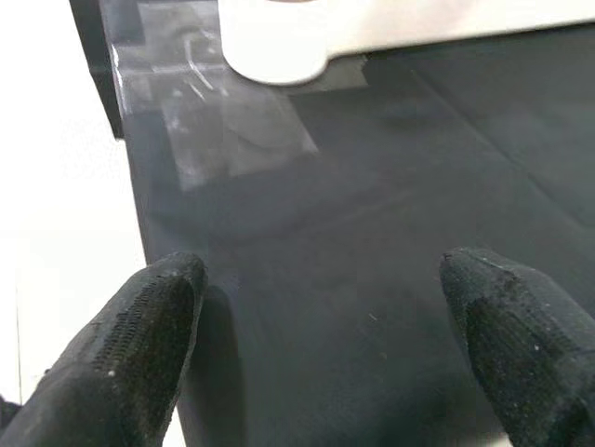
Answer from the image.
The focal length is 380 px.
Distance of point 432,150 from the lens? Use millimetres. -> I'd say 186 millimetres.
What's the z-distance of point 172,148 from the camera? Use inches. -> Around 6.7 inches.
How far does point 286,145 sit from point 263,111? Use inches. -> That's roughly 1.2 inches.
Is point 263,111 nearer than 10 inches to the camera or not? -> Yes
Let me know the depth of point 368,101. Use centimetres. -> Looks like 20.8 centimetres.
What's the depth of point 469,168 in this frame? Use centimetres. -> Estimated at 18.0 centimetres.
